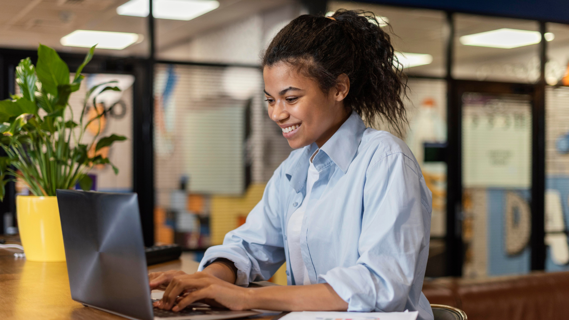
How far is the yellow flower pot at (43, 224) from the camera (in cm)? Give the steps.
Edge pixels: (35, 195), (44, 261)
True size ≈ 21.5 cm
Size in the image = sqrt((44 - 35)^2 + (261 - 195)^2) = 67 px
Focal length ≈ 530 px
Depth = focal length * true size / size in the image = 530 * 21.5 / 67 = 170.1 cm
